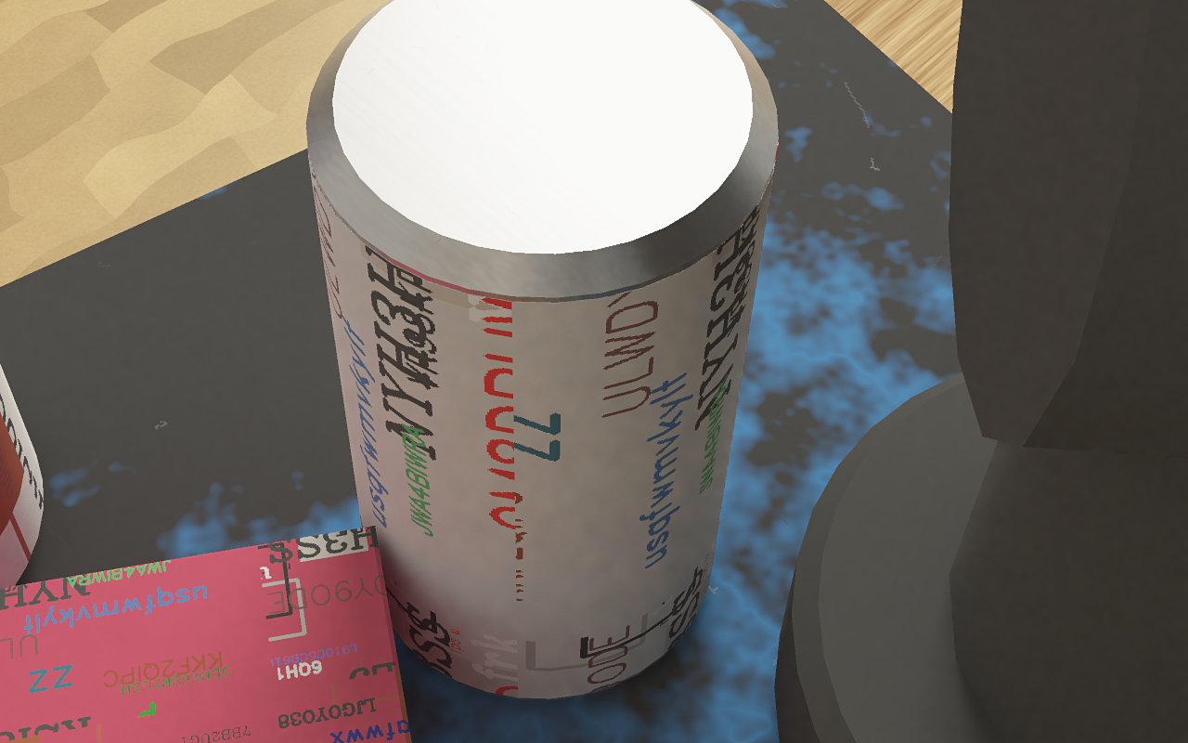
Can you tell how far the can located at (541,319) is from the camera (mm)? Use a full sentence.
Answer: The photo places the can located at (541,319) at a depth of 231 mm.
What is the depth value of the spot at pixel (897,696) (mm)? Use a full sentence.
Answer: From the viewpoint of this photo, the spot at pixel (897,696) is 287 mm away.
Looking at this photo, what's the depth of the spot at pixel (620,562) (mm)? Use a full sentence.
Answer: From the viewpoint of this photo, the spot at pixel (620,562) is 285 mm away.
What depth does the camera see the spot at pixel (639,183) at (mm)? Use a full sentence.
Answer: From the viewpoint of this photo, the spot at pixel (639,183) is 235 mm away.
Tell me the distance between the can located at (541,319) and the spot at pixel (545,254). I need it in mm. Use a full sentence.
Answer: The spot at pixel (545,254) lies at a distance from the can located at (541,319) of about 9 mm.
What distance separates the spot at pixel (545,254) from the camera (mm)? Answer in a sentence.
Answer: The distance from the camera to the spot at pixel (545,254) comes out to 227 mm.
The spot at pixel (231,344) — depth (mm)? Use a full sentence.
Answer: The scene depth at the spot at pixel (231,344) is 370 mm.
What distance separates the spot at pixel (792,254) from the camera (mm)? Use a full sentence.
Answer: The distance from the camera to the spot at pixel (792,254) is 390 mm.
